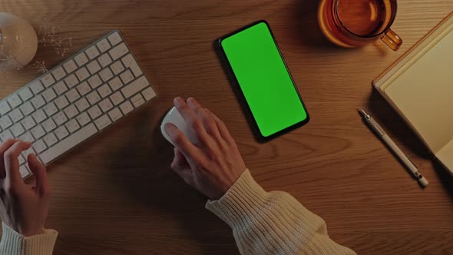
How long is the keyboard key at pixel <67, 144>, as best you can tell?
91 mm
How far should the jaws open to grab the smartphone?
80 mm
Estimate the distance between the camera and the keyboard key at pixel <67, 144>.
871 mm
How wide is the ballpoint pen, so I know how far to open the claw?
10 mm
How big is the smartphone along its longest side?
164 mm
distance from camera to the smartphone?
884 mm
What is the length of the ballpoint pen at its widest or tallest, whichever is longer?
150 mm
